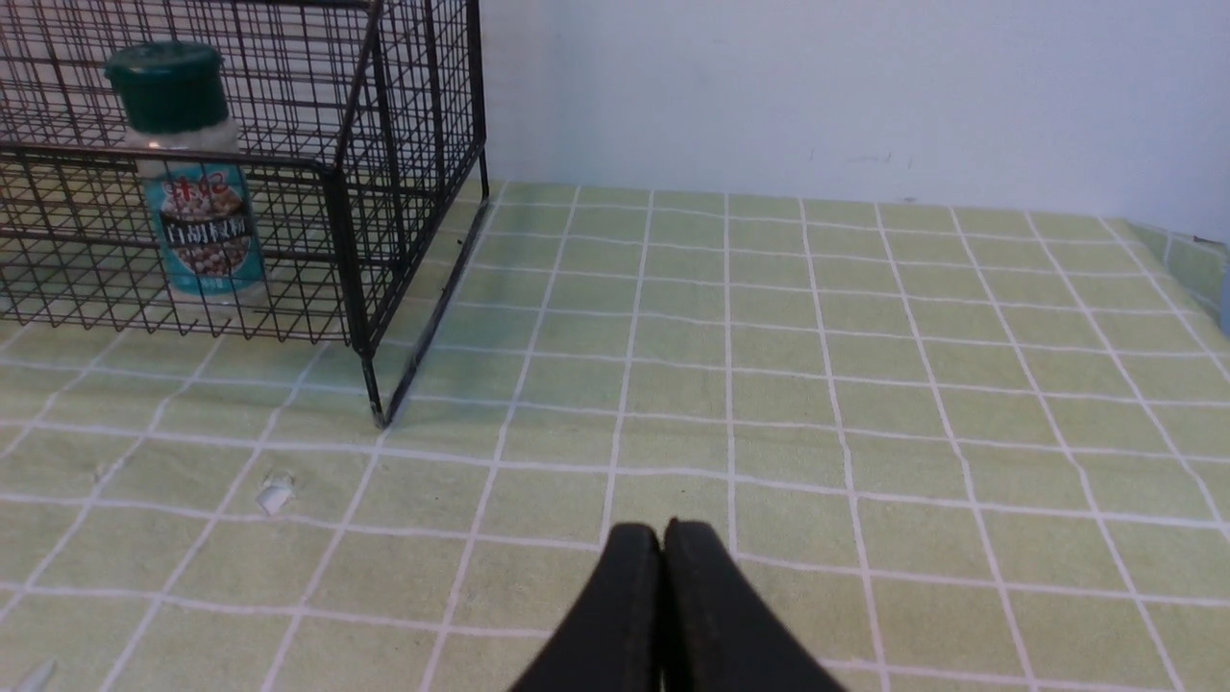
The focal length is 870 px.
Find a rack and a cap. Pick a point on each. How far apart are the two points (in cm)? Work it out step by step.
Rack: pixel (322, 44), depth ≈ 52.6 cm
Cap: pixel (164, 73), depth ≈ 30.5 cm
Gap in the image plane ≈ 9.3 cm
Depth gap = 52.6 - 30.5 = 22.1 cm
Straight-line distance = √(gap in the image plane² + depth gap²) = √(9.3² + 22.1²) = 24.0 cm
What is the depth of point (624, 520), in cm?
33.8
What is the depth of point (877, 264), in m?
0.510
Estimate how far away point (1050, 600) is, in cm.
31.2
